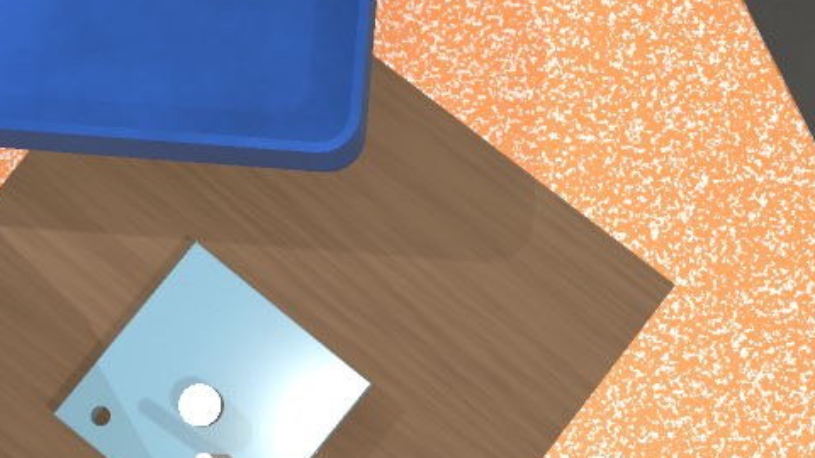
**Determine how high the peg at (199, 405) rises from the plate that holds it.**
Around 1.0 centimetres.

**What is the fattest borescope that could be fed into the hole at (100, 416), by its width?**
Around 1.0 centimetres.

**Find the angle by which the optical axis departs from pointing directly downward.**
Around 9°.

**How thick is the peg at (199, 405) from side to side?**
Around 2.0 centimetres.

